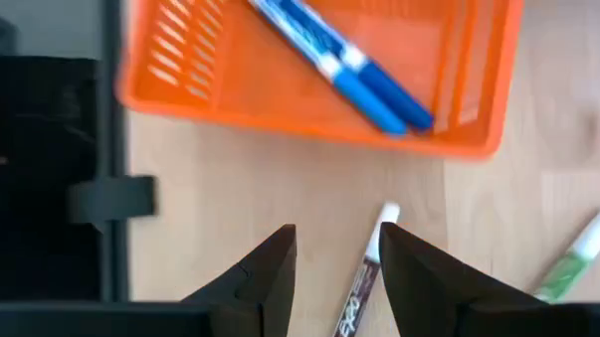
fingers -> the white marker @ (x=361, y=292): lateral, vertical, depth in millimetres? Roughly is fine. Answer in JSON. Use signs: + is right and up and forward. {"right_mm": 20, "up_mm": -59, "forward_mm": 43}
